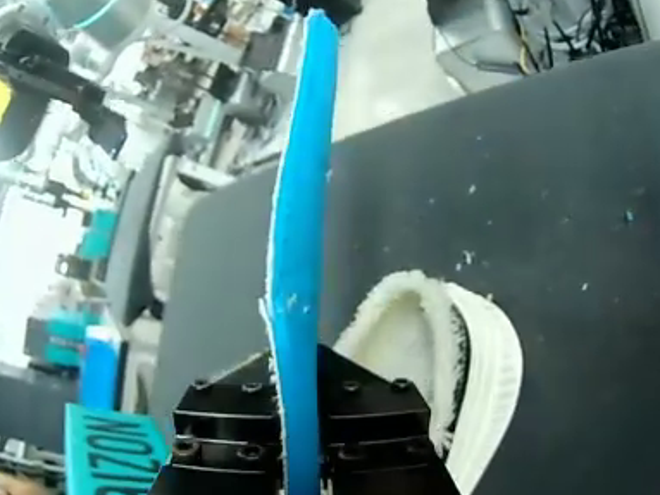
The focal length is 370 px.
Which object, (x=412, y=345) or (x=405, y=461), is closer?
(x=405, y=461)

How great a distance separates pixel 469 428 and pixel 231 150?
2.785 metres

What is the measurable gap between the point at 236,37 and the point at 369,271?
2.208 meters

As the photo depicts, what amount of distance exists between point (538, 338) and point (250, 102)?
2296 millimetres

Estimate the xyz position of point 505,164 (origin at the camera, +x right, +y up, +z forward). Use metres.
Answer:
(0.095, 0.042, 0.176)

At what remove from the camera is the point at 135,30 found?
14.08 inches

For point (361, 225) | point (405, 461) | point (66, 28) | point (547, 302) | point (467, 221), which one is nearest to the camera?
point (405, 461)

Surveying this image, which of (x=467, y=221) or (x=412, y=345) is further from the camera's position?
(x=467, y=221)

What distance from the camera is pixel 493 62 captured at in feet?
2.610

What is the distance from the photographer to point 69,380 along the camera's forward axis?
1.365 m

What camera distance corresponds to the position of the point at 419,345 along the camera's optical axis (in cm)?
14.3

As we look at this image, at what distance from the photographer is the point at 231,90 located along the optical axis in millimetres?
2177

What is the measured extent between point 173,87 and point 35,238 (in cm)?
267.4

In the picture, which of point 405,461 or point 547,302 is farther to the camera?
point 547,302

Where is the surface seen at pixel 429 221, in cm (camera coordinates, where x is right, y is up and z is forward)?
(5.9, 1.5, 20.9)

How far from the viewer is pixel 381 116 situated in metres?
1.445

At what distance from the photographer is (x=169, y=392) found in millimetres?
485

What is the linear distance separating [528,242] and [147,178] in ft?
4.766

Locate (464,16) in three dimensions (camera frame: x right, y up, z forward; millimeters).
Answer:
(363, 585, 758)

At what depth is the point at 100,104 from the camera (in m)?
0.231

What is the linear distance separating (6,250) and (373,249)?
5.128m

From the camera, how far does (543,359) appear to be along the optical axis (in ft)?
0.449

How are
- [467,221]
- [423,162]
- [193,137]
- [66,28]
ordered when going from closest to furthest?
[467,221] → [423,162] → [66,28] → [193,137]
